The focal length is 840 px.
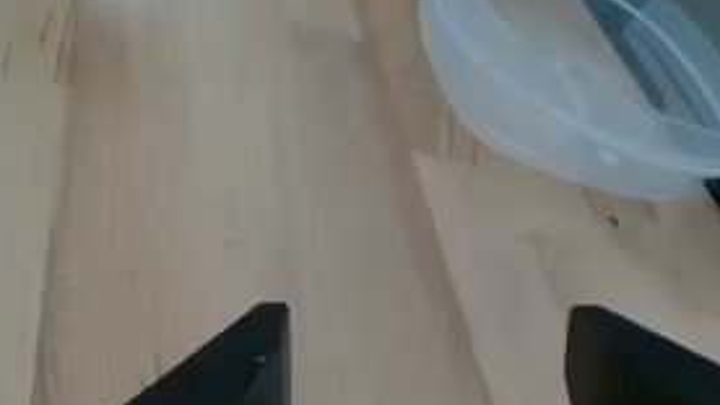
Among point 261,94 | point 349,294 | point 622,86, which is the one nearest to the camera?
point 349,294

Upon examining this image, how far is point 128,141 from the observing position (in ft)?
0.939

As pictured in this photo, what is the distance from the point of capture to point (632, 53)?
54.9cm

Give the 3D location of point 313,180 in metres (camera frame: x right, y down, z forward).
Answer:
(-0.018, -0.008, 0.315)

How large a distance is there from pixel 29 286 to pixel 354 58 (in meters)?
0.208

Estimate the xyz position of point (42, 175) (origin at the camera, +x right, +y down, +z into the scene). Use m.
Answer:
(-0.098, -0.008, 0.258)

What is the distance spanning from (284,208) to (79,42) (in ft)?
0.331

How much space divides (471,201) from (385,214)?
49mm

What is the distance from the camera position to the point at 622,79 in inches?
20.51

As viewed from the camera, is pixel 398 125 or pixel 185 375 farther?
pixel 398 125

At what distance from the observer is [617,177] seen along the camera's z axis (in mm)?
394

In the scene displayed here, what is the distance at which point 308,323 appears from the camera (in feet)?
0.864

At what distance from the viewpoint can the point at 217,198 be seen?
285 mm

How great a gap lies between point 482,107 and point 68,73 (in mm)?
180

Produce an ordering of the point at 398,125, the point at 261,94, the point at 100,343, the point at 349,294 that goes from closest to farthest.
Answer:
the point at 100,343 → the point at 349,294 → the point at 261,94 → the point at 398,125

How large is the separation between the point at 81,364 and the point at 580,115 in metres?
0.253

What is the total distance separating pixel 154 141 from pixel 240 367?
21.8cm

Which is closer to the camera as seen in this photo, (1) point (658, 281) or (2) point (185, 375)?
(2) point (185, 375)

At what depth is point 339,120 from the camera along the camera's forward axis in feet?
1.154

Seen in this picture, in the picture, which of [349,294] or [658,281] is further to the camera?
[658,281]

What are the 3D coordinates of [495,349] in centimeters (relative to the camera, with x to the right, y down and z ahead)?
(4.7, 5.1, 29.3)

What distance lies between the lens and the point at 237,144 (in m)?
0.311

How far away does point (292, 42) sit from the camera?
1.244 feet
